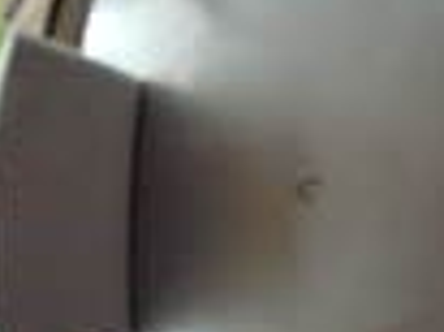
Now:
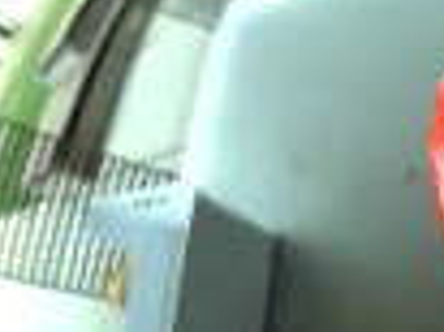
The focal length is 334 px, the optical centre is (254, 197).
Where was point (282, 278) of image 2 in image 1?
[148, 136]
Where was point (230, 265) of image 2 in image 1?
[67, 123]
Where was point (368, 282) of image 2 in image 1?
[219, 119]
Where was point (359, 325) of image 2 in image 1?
[211, 175]
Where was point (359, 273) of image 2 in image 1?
[210, 110]
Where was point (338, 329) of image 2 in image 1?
[192, 186]
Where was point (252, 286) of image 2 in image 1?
[105, 149]
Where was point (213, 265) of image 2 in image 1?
[39, 122]
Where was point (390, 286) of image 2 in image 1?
[239, 117]
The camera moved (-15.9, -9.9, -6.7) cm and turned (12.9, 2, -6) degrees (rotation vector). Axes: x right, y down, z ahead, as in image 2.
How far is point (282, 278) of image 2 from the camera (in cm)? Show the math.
Same point in image 1: (148, 136)
Lens distortion: small
Corrected for the turn = (148, 136) rotated by (-12.9, -2, 6) degrees = (140, 200)
Shift in x = 140 − 282 = -142 px
Pixels from centre = 140 − 254 = -114 px
Depth = (focal length × move right − pixels from centre × move ahead) / shift = (334 × (-15.9) − (-114) × (-6.7)) / (-142) = (-5310.6 − 763.8) / (-142) = -6074.4 / (-142) = 42.8 cm
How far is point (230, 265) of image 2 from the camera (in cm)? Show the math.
Same point in image 1: (67, 123)
Lens distortion: too large to triangulate
Depth ≈ 36.3 cm
